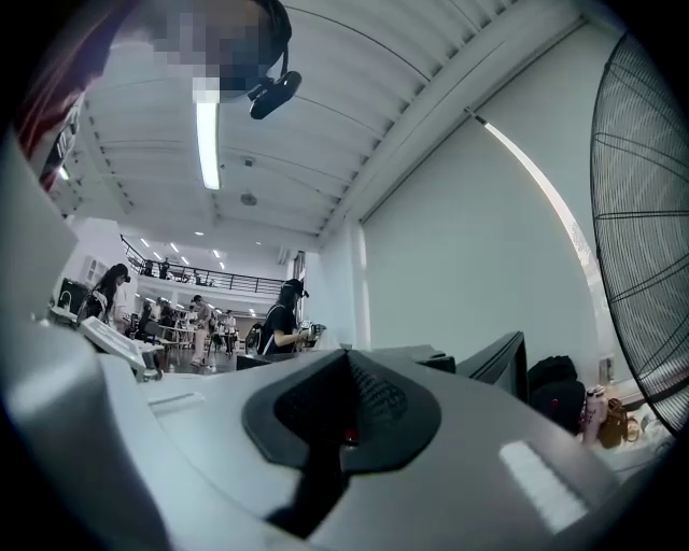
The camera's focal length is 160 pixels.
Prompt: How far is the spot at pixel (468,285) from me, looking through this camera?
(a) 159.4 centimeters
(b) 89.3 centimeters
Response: (b) 89.3 centimeters

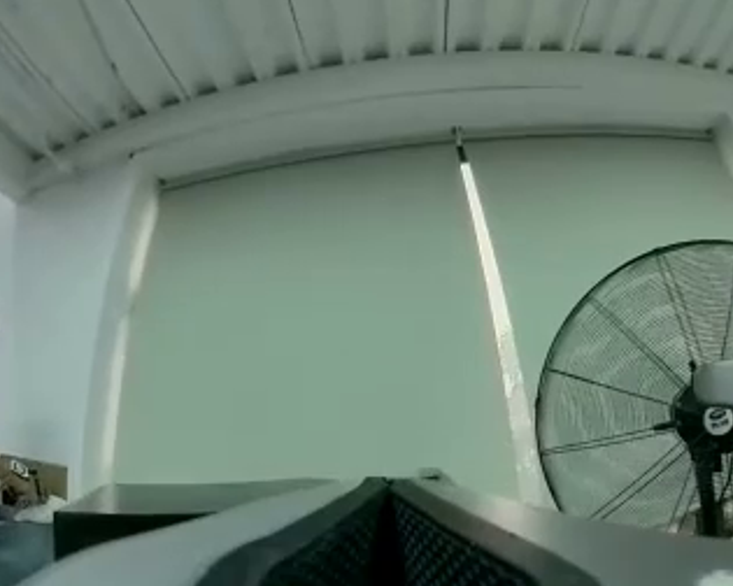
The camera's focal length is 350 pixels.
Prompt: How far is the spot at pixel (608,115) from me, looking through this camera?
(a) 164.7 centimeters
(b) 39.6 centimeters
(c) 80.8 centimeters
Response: (a) 164.7 centimeters

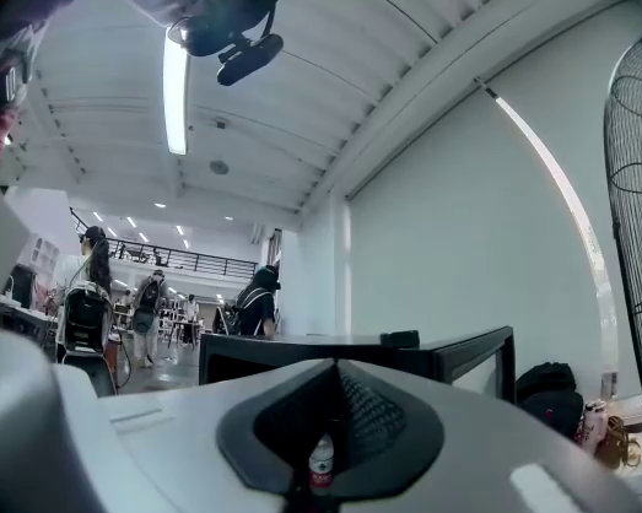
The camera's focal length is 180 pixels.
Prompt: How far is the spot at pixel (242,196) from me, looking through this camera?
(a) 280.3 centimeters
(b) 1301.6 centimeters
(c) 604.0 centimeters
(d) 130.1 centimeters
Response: (a) 280.3 centimeters

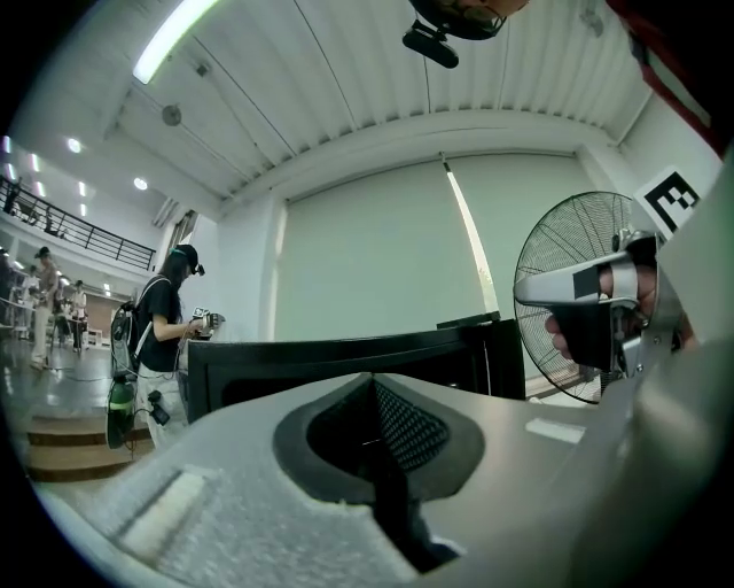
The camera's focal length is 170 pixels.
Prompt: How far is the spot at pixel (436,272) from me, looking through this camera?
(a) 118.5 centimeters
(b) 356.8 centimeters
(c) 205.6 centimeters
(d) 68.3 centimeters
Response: (a) 118.5 centimeters

